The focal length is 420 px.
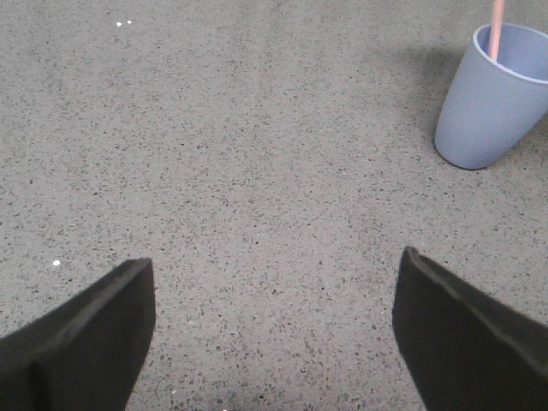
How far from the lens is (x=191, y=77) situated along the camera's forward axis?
0.417 m

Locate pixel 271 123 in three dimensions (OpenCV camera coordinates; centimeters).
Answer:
(-0.3, -5.8, 38.8)

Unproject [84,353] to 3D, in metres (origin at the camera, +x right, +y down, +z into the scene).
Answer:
(-0.034, 0.030, 0.076)

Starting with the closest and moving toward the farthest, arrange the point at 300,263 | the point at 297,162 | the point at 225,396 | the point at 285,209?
the point at 225,396
the point at 300,263
the point at 285,209
the point at 297,162

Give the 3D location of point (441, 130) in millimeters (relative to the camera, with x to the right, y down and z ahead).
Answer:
(148, -50, 374)

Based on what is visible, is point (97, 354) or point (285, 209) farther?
point (285, 209)

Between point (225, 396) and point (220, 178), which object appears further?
point (220, 178)

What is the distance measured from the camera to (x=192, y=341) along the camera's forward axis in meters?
0.256

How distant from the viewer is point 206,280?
0.282 m

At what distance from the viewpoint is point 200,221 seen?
0.312 m

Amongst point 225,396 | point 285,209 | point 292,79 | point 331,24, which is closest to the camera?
point 225,396

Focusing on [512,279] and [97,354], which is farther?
[512,279]

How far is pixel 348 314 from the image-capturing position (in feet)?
0.912

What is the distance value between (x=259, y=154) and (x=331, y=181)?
6.6 cm

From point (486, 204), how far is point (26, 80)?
16.58 inches

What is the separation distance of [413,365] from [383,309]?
0.193 metres

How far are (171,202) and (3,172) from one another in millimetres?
129

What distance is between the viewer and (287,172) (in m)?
0.352

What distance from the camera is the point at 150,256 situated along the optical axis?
0.947ft

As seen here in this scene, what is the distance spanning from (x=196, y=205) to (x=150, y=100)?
0.129 m

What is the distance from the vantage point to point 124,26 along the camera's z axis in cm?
46.0

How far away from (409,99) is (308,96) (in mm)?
106

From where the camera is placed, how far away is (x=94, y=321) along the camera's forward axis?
8.0 cm
